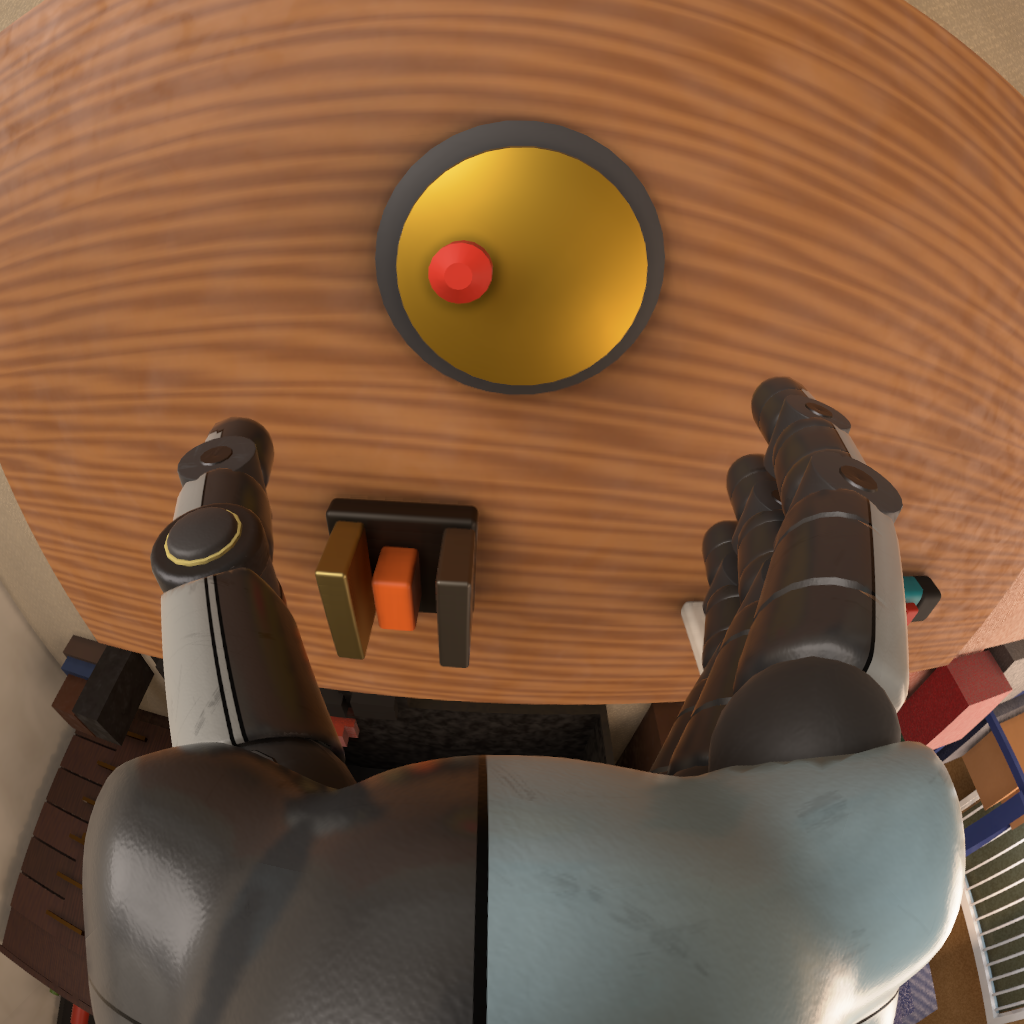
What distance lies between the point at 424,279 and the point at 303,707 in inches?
7.89

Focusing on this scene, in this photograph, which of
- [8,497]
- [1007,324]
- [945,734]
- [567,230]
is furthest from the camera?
[8,497]

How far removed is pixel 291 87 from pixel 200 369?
0.19m

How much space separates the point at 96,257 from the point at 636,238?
1.158 ft

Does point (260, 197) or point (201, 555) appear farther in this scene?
point (260, 197)

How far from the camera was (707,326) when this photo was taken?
269 millimetres

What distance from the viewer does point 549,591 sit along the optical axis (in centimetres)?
40.3

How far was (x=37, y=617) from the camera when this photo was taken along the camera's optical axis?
5.369ft

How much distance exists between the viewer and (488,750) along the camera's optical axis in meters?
1.97

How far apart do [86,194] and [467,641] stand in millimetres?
423

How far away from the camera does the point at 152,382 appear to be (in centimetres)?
27.9

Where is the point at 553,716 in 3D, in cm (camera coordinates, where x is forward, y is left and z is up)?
(178.7, -16.3, -80.2)

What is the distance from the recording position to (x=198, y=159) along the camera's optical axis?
193 millimetres

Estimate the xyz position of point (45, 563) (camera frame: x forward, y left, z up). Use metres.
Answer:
(1.394, 2.004, -0.221)

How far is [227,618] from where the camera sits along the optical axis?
0.08m

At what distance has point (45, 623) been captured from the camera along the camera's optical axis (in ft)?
5.45

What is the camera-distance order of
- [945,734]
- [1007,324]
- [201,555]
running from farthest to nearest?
[945,734]
[1007,324]
[201,555]

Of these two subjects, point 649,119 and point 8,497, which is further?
point 8,497

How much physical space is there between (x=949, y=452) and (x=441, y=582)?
1.495 ft

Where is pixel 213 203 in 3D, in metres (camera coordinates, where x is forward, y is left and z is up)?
(0.212, 0.180, 0.186)

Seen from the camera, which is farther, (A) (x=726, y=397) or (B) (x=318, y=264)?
(A) (x=726, y=397)

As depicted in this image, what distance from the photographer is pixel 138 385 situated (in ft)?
0.92

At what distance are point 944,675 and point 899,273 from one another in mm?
1673
